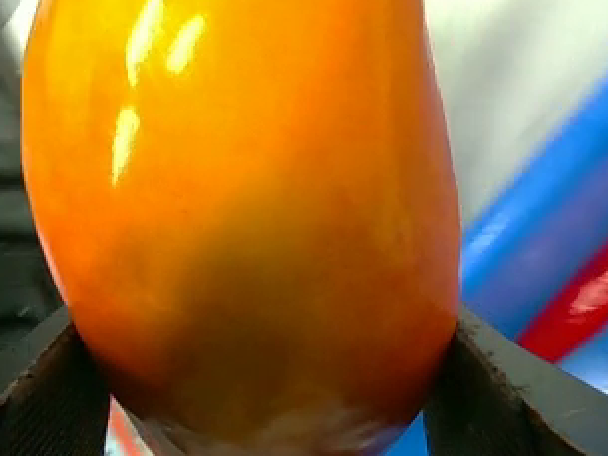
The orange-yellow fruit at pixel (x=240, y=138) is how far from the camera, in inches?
3.5 in
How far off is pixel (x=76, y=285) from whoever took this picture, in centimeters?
10.9 cm
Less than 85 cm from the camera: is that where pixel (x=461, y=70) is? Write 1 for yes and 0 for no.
1
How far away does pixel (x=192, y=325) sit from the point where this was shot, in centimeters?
10.4 cm
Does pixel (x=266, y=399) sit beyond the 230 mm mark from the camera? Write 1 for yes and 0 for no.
0
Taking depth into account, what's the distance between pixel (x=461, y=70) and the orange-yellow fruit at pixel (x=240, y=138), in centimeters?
40.3 cm
